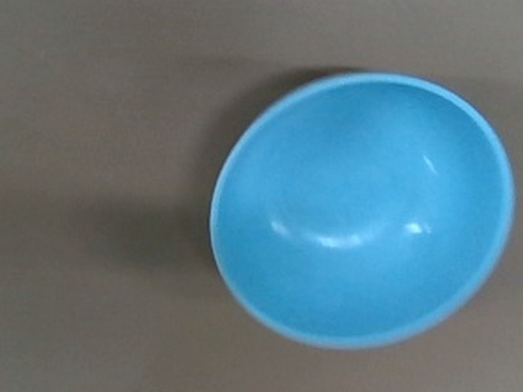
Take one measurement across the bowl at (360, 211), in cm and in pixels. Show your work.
Actual size ≈ 13.4 cm
Edge pixels: (211, 211), (511, 211)
Size in the image = 511 - 211 = 300 px
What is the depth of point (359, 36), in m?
0.320
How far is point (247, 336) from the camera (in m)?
0.407
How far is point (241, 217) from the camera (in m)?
0.330
